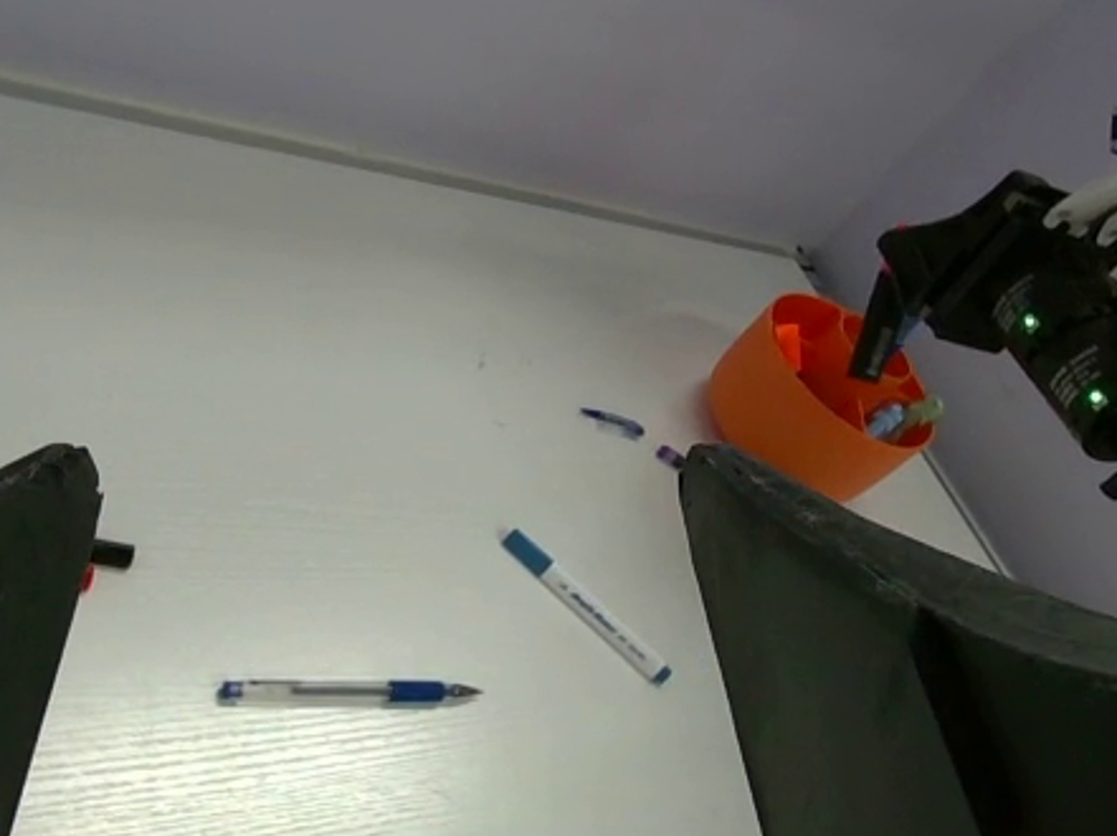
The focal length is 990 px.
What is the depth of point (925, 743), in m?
0.08
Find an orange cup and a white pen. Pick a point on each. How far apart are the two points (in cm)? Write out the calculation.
Orange cup: pixel (786, 416), depth ≈ 69.0 cm
White pen: pixel (523, 548), depth ≈ 58.4 cm
Offset across the image ≈ 20.7 cm
Depth offset = 69.0 − 58.4 = 10.6 cm
Distance = √(offset across the image² + depth offset²) = √(20.7² + 10.6²) = 23.3 cm
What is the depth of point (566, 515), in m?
0.62
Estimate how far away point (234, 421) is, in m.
0.56
